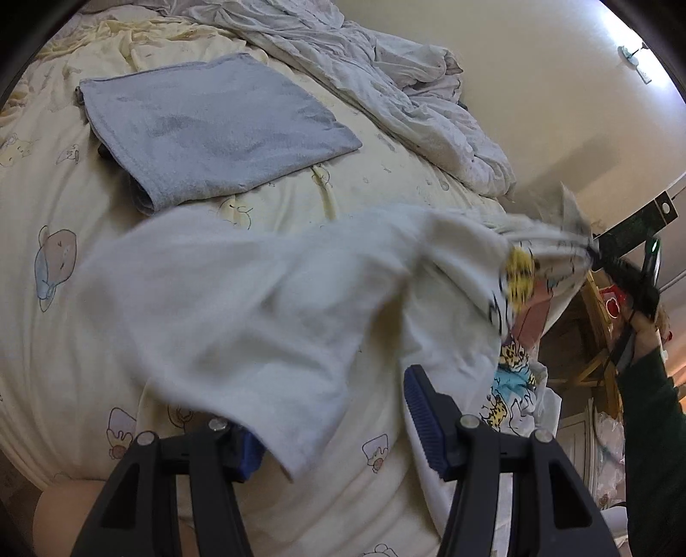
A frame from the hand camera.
- What's the range from the camera to pixel (x=531, y=459)?
- 0.053m.
- how about pixel (x=443, y=126), is it farther than 0.22m from the camera
- Yes.
- Tell me which of pixel (x=326, y=514) and pixel (x=359, y=160) sits nearer to the lens.
- Pixel (x=326, y=514).
- What's the length of the vector from pixel (x=495, y=336) to pixel (x=359, y=160)?
- 0.320m.
- Which of pixel (x=235, y=471) and pixel (x=471, y=239) is the camera farther from?
- Pixel (x=471, y=239).
